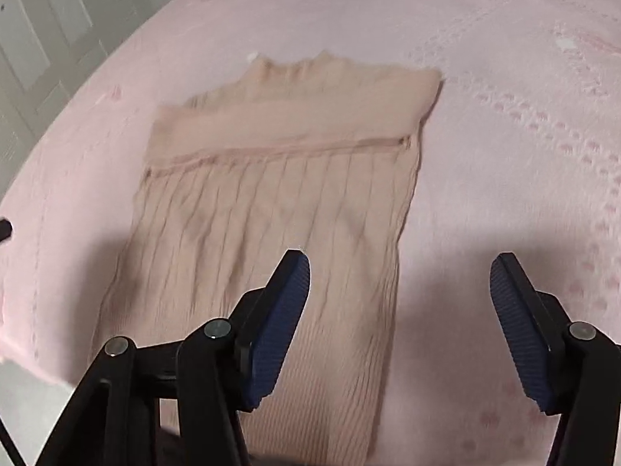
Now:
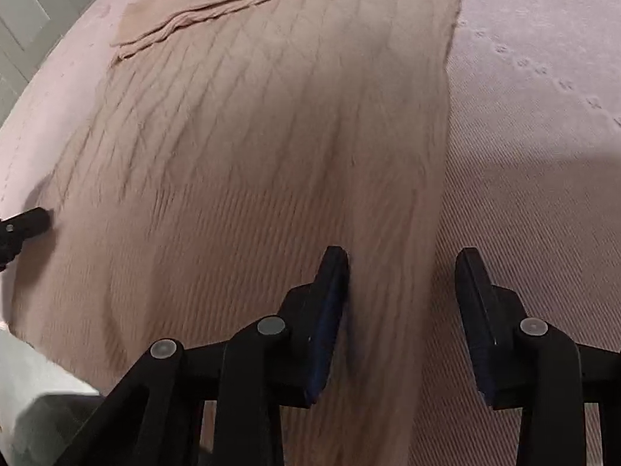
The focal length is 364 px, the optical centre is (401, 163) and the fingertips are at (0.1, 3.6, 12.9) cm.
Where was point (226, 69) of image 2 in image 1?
[254, 221]
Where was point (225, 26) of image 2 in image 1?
[246, 175]
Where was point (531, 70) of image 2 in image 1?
[451, 253]
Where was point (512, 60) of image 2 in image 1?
[441, 245]
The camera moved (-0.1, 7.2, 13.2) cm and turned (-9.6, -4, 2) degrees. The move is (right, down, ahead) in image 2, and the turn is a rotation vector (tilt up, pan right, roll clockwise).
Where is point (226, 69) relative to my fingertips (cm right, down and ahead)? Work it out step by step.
Same point in image 1: (254, 221)
Lens distortion: too large to triangulate
Depth ≈ 22.2 cm
Right of the camera ≈ -11.9 cm
Down from the camera ≈ -6.5 cm
Offset = (right, down, depth) - fingertips = (-11.9, -6.5, 22.2) - (0.1, 3.6, 12.9) = (-12.0, -10.1, 9.3) cm
Between the fingers? no
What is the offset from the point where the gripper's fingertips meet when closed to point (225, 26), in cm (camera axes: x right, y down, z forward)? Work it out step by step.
Same point in image 1: (246, 175)
Lens distortion: too large to triangulate
Depth ≈ 26.2 cm
Right of the camera ≈ -14.6 cm
Down from the camera ≈ -11.5 cm
Offset = (right, down, depth) - fingertips = (-14.6, -11.5, 26.2) - (0.1, 3.6, 12.9) = (-14.7, -15.1, 13.3) cm
Between the fingers? no
